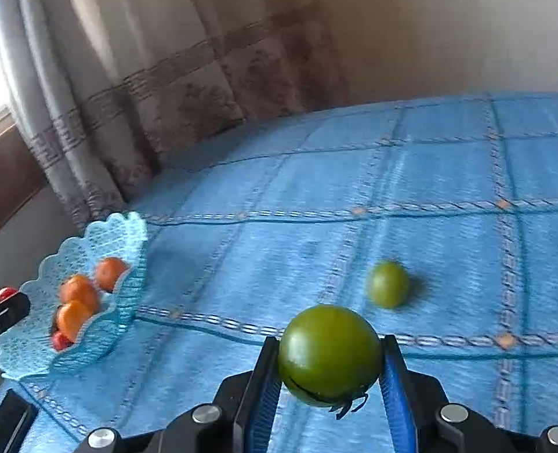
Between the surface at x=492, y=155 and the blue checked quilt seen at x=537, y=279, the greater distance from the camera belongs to the surface at x=492, y=155.
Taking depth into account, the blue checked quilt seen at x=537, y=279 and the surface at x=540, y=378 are 2.9 in apart.
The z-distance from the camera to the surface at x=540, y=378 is 5.4 in.
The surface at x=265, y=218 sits 14.0 in from the camera.
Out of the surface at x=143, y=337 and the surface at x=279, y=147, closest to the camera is the surface at x=143, y=337.
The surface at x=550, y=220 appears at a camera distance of 8.4 in.
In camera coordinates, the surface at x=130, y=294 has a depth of 11.0 in.
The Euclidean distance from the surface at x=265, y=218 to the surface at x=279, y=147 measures 6.4 in.
